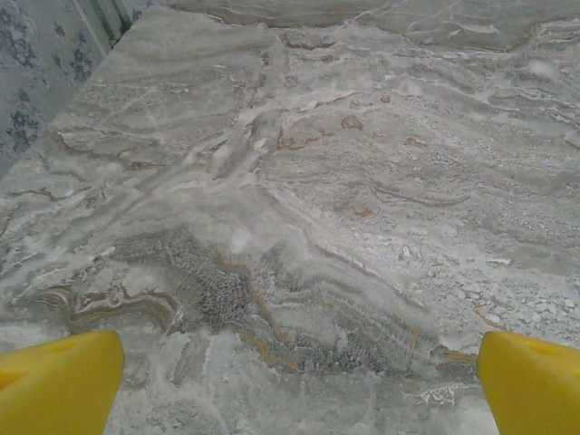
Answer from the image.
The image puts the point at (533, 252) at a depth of 162 mm.
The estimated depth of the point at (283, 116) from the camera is 246 mm.
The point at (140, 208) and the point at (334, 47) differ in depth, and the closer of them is the point at (140, 208).
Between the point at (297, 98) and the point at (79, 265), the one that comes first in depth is the point at (79, 265).
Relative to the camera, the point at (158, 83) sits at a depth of 296 mm.
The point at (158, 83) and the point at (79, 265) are 175 mm apart.
